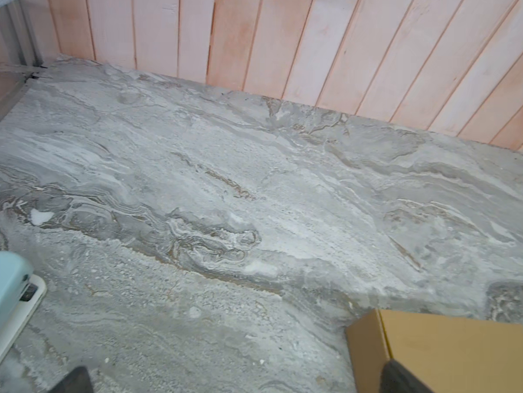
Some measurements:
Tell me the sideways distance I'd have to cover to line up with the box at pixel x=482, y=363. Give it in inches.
7.4 right
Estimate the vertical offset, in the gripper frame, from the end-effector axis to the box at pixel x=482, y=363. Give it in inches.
4.3 down
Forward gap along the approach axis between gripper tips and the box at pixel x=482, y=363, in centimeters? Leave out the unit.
8.8
